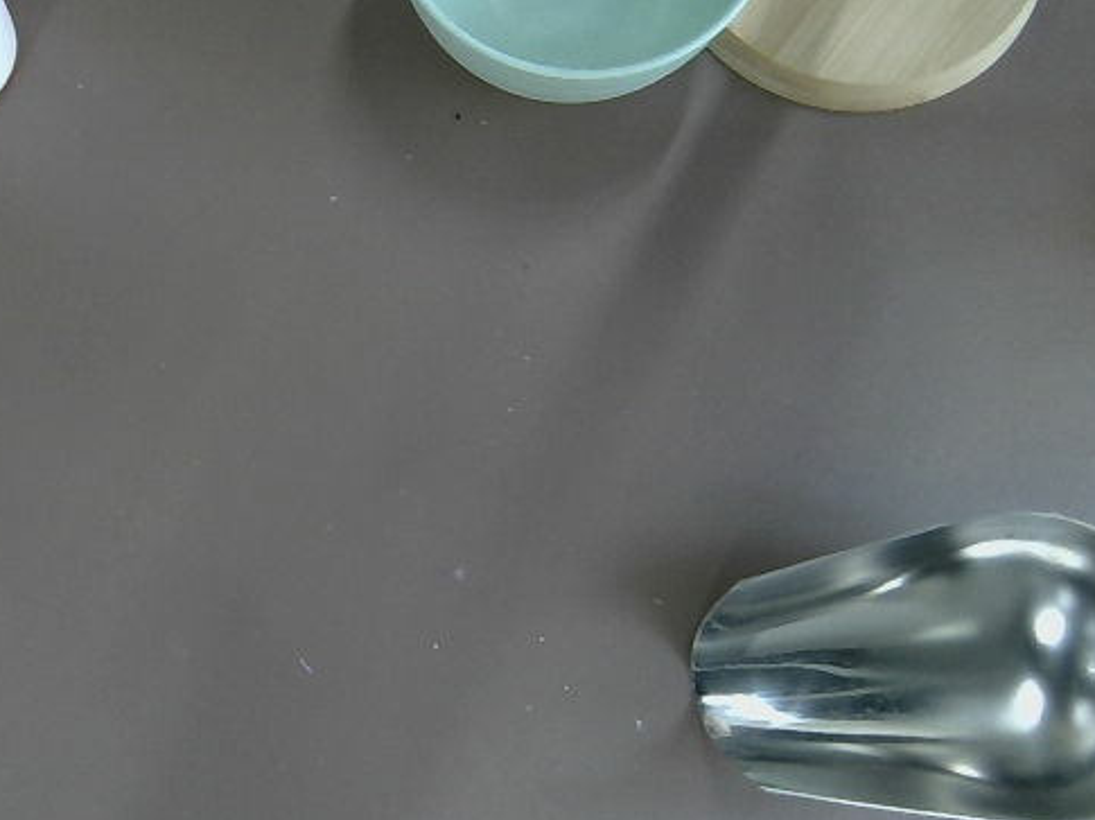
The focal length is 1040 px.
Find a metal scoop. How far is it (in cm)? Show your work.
Position in the image: (933, 672)
Edges: (907, 538), (907, 809)
Span in the image = 809 - 538 = 271 px
Physical span ~ 8.9 cm
Depth = focal length * physical span / span in the image = 1040 * 8.9 / 271 = 34.2 cm
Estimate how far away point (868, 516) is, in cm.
37.6
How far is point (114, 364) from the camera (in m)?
0.39
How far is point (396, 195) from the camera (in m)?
0.40
